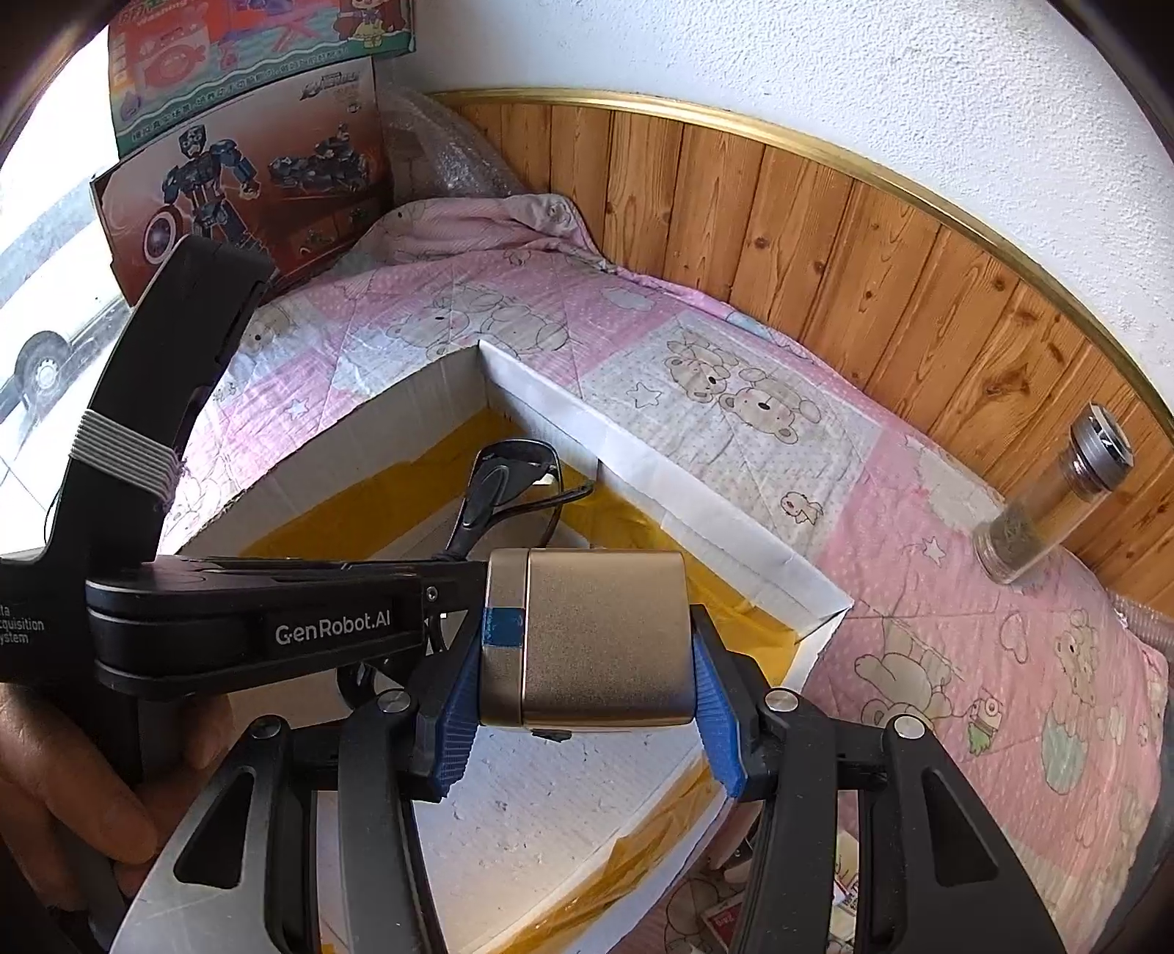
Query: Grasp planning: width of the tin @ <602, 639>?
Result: Best guess: 2.0 in.
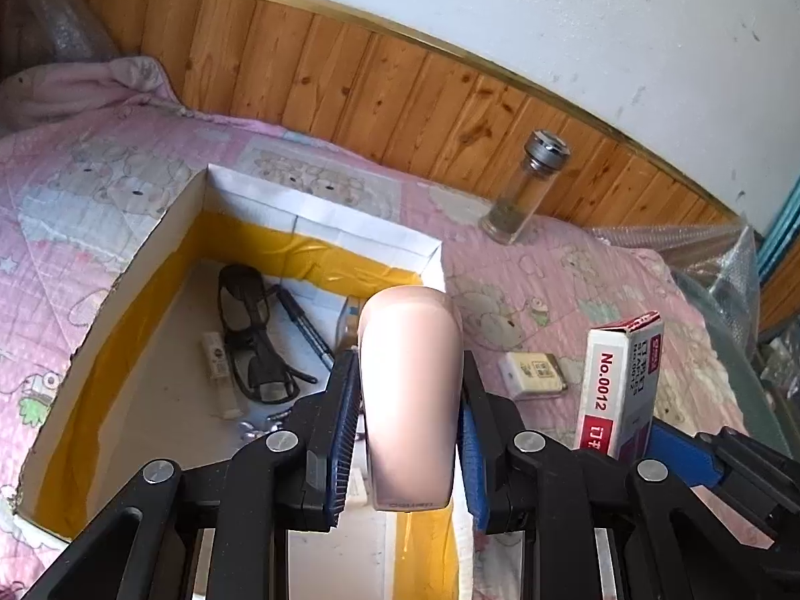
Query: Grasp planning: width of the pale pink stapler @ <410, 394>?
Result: Best guess: 0.9 in.
